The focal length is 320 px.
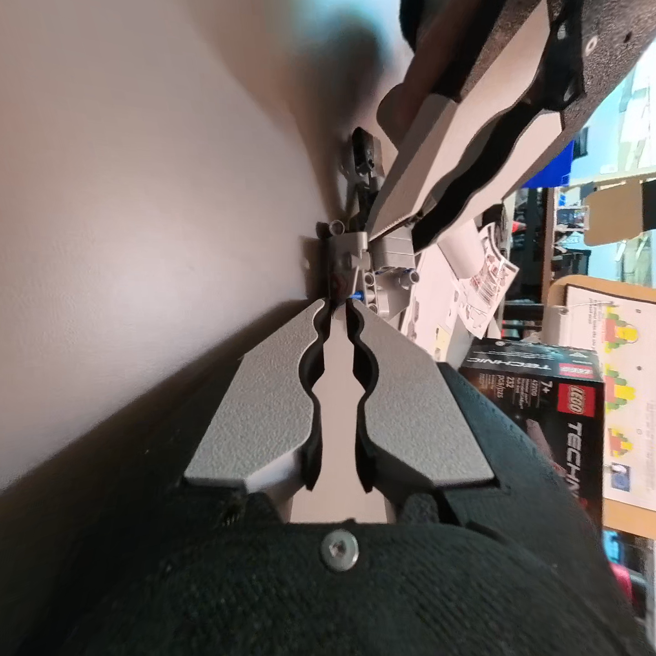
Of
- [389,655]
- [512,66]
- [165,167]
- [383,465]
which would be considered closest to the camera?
[389,655]

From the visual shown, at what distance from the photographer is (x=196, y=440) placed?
72 mm

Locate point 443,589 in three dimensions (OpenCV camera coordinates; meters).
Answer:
(0.017, 0.038, 0.045)

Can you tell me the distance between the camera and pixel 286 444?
70mm

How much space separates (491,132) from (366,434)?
0.547 ft

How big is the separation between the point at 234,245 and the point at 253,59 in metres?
0.07

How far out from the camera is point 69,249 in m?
0.08

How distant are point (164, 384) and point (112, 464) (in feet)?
0.08

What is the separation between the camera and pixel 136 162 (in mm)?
86

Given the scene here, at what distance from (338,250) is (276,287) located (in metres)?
0.04

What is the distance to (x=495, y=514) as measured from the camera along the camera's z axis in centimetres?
5.7

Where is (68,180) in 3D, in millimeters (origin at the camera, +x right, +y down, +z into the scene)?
(-59, -34, 75)

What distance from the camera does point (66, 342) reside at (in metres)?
0.08

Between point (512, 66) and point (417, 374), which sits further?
point (512, 66)

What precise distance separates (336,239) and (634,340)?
20.74 inches

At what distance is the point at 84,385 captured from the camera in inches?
3.12

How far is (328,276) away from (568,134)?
14.4 cm

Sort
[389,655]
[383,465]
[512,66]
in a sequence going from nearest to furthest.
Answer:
1. [389,655]
2. [383,465]
3. [512,66]

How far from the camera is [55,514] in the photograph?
0.248 ft

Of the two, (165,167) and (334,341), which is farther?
(334,341)

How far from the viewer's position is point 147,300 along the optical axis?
90 millimetres

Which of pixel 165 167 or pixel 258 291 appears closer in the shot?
pixel 165 167

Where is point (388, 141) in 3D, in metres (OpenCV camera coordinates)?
(0.039, -0.118, 0.198)
